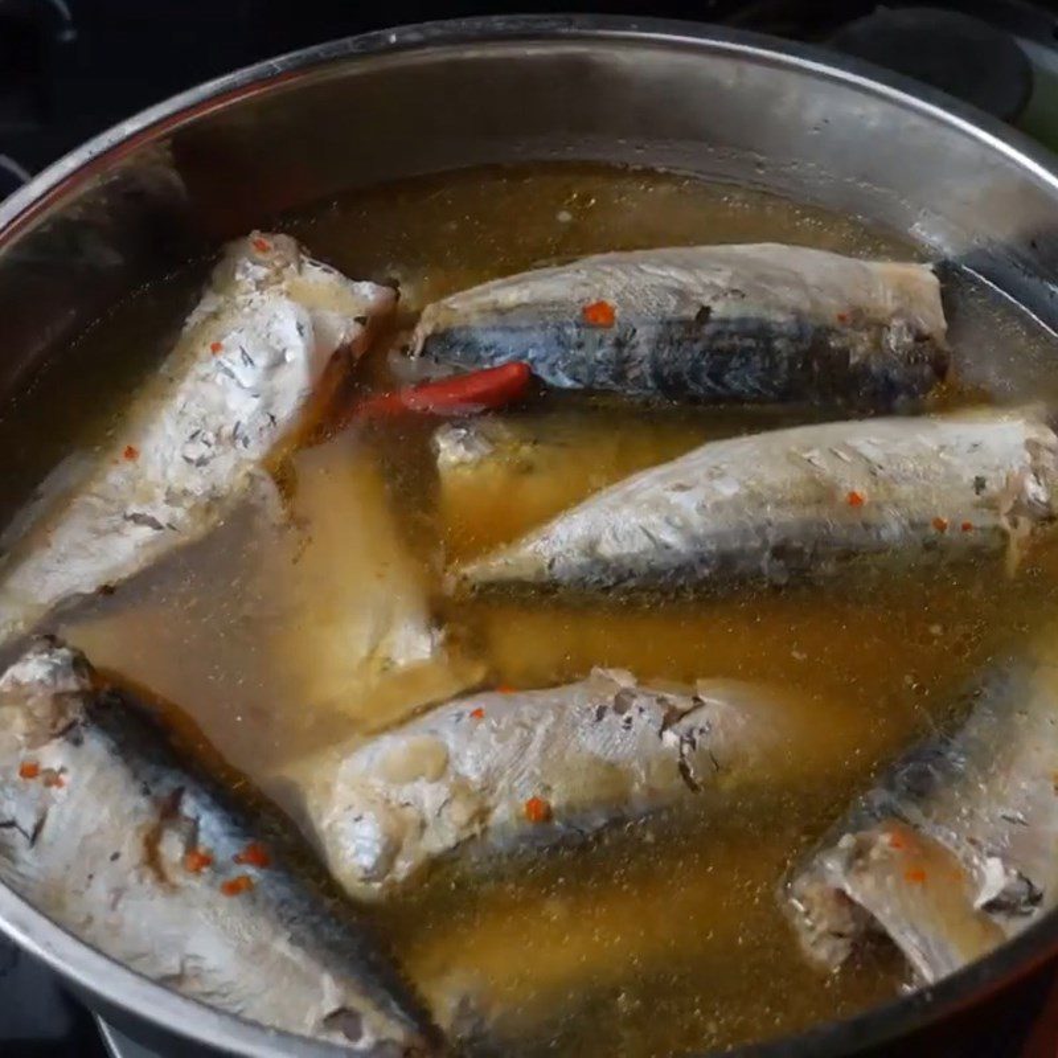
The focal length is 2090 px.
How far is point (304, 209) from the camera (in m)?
0.59
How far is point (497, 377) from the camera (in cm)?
53.1
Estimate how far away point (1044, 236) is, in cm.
55.5
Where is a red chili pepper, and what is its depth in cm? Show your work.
Location: (455, 393)
Endpoints: (357, 411), (530, 377)
Size in pixels = √((530 − 357)² + (411 − 377)²) = 176 px
Real size ≈ 4.5 cm
Distance = focal length × real size / size in pixels = 2090 × 4.5 / 176 = 53.4 cm
